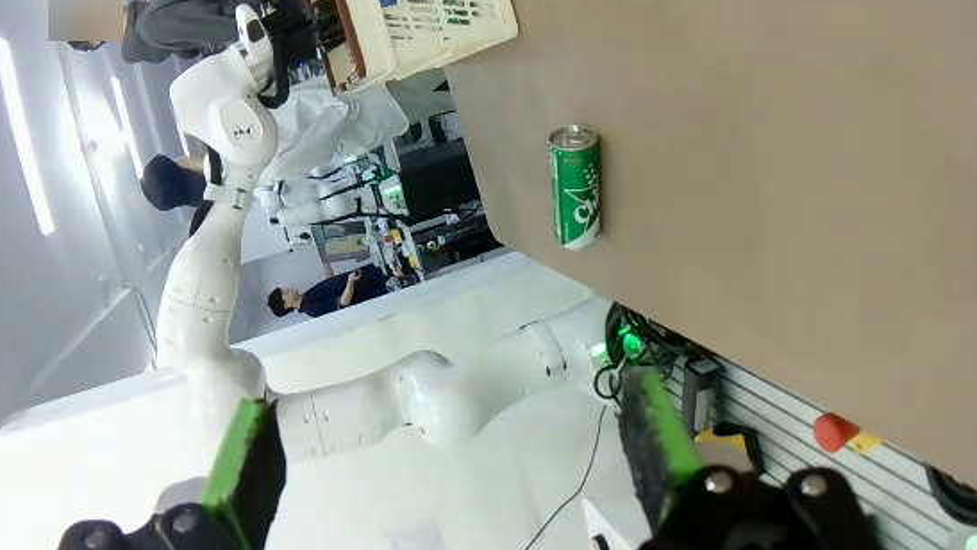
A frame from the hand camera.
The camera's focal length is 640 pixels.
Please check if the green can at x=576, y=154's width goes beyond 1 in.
Yes
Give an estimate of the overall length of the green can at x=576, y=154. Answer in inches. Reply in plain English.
About 5.4 in.
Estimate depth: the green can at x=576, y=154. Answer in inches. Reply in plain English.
Estimated at 25.5 in.
